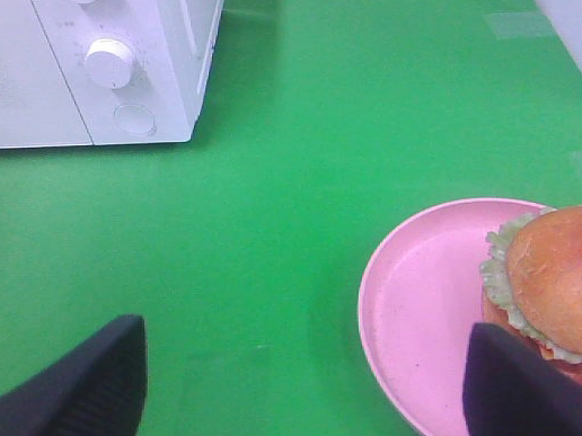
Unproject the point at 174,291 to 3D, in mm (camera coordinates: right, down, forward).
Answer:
(-86, 54, 420)

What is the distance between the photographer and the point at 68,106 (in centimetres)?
49.5

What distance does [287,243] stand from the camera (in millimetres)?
442

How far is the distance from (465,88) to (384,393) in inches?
13.28

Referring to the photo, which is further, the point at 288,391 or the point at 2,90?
the point at 2,90

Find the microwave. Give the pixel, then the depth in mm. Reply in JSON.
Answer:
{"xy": [63, 53], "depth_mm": 456}

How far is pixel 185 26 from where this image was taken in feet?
1.652

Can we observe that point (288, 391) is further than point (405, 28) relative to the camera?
No

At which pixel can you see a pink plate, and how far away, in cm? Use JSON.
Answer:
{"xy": [423, 301], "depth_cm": 38.6}

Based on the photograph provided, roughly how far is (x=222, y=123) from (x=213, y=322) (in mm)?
227

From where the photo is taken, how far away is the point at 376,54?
2.005ft

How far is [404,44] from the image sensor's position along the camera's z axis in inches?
24.43

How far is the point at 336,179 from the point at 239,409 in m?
0.214

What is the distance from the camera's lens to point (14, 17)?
0.433 meters

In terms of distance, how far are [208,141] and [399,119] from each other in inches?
7.23

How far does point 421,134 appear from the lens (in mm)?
518

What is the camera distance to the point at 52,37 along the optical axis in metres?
0.446

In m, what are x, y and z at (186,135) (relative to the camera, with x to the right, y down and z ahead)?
(-0.096, -0.076, 0.522)
